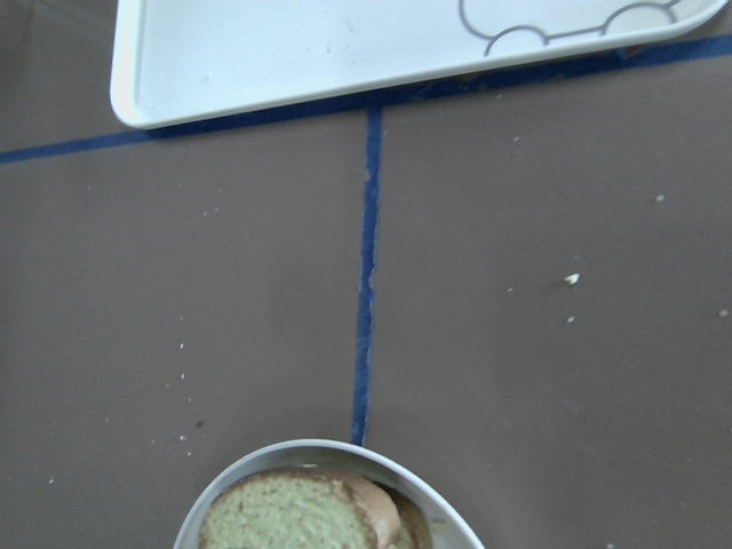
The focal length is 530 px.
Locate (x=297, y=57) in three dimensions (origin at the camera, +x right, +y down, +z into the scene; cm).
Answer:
(-4.3, -13.4, 33.0)

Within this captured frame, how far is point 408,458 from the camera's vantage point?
0.277 meters

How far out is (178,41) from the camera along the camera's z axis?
375 mm

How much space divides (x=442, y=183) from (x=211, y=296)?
164mm

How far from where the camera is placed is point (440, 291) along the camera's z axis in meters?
0.280

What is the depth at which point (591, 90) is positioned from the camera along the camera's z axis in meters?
0.260

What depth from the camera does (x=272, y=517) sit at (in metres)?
0.242

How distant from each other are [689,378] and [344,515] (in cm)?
16.1

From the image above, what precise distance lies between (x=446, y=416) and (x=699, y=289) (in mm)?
131

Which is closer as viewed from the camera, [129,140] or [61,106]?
[129,140]

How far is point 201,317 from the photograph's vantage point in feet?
1.122

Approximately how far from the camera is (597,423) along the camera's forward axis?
24.4cm

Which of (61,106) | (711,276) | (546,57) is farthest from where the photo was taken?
(61,106)

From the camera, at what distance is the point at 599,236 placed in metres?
0.252

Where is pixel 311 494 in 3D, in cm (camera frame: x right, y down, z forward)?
(-2.5, 9.9, 23.5)

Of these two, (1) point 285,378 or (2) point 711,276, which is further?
(1) point 285,378

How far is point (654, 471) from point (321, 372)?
17.1 cm

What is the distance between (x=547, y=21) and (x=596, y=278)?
0.133m

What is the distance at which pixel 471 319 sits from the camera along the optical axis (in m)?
0.272

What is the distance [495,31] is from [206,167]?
0.654 ft

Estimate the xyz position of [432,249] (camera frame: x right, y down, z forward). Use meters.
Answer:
(0.035, -0.012, 0.284)

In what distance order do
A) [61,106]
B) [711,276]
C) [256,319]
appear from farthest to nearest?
[61,106] → [256,319] → [711,276]
